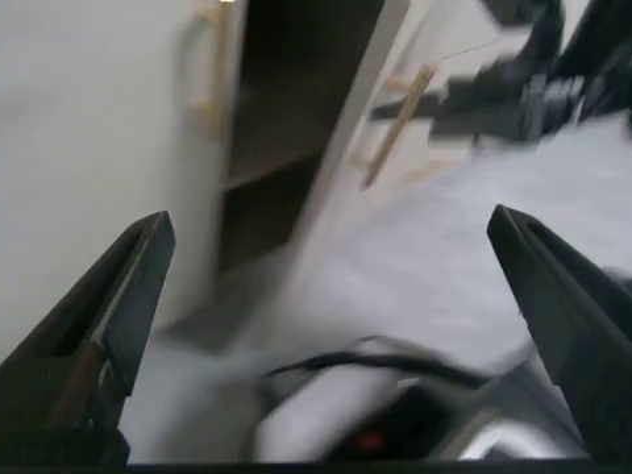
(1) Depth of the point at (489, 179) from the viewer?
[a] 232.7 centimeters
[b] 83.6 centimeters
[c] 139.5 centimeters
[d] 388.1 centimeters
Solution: [c] 139.5 centimeters
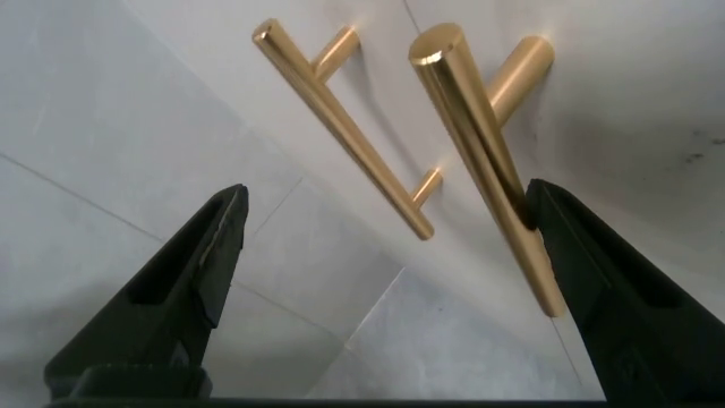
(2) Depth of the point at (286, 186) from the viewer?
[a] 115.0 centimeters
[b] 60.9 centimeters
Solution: [b] 60.9 centimeters
